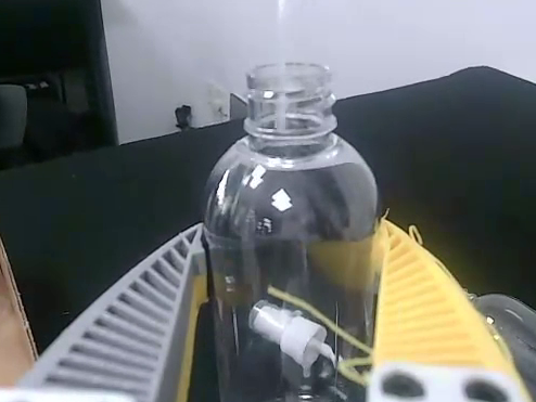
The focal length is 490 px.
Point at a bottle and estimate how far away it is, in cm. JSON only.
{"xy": [292, 208], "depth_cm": 10.4}
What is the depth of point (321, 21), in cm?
109.9
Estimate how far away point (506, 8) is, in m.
0.755
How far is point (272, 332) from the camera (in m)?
0.111
